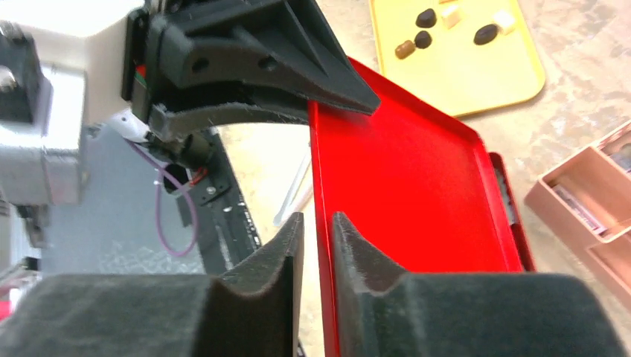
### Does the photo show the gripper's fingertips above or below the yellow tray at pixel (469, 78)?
Below

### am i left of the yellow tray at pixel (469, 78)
Yes

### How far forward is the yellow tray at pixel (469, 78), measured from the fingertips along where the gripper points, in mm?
353 millimeters

